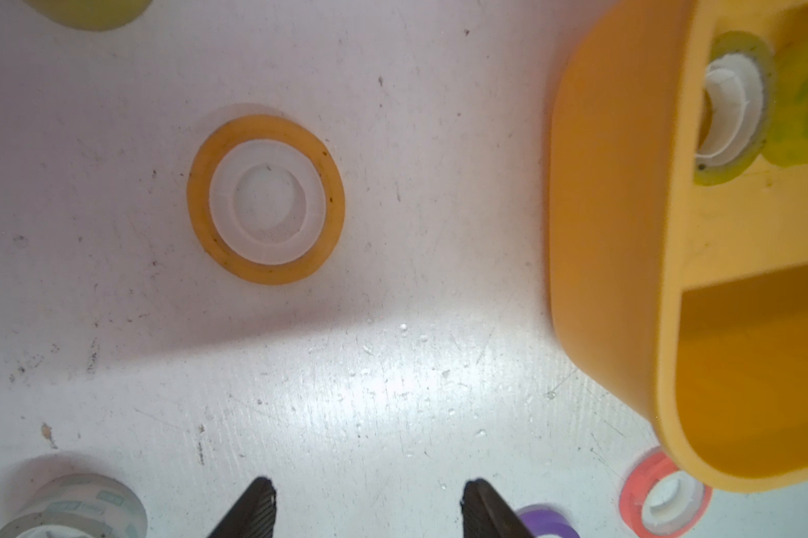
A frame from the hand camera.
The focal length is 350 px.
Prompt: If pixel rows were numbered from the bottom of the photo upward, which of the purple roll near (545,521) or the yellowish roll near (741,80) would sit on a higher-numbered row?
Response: The yellowish roll.

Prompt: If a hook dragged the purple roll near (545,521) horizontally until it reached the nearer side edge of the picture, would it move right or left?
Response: Right.

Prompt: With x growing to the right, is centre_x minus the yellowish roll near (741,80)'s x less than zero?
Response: Yes.

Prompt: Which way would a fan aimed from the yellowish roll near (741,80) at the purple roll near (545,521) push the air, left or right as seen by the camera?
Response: Left.

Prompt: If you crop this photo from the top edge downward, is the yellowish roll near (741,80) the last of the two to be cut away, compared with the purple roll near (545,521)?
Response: No.

